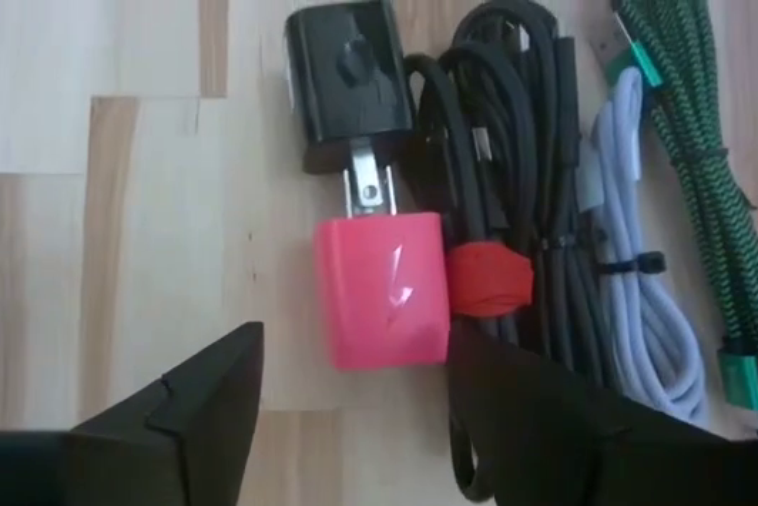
pointing line of jaws within 0.96 inches of the pink charger at (382,290)
yes

